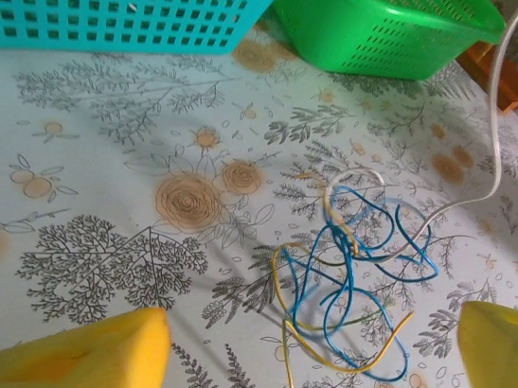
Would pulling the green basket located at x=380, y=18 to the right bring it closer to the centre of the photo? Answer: No
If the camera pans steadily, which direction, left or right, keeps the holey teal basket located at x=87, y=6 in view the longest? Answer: Left
